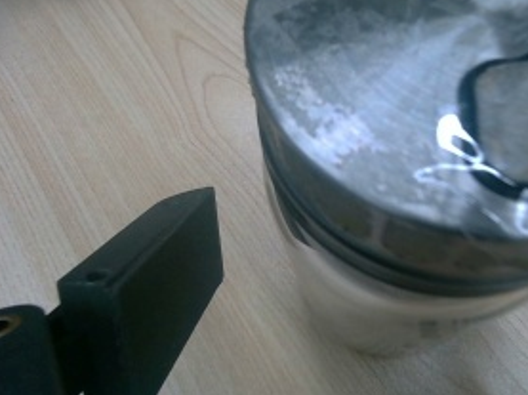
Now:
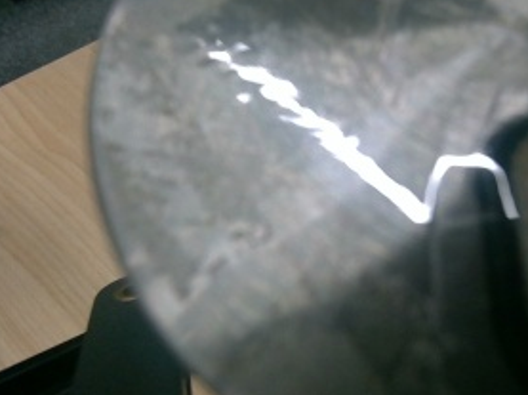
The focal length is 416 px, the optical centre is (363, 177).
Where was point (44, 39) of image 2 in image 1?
out of view
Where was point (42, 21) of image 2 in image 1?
out of view
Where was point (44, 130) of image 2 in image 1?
out of view
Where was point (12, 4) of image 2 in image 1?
out of view
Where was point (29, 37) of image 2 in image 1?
out of view
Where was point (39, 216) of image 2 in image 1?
out of view
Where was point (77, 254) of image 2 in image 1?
out of view
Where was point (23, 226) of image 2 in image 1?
out of view
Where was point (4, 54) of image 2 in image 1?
out of view
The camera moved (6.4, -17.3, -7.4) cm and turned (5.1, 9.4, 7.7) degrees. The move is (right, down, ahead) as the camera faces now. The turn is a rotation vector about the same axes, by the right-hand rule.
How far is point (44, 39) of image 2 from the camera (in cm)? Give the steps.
In image 1: out of view, so can't triangulate
Depth by eye ≈ 107.8 cm
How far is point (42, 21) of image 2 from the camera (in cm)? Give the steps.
In image 1: out of view, so can't triangulate
Depth by eye ≈ 111.1 cm
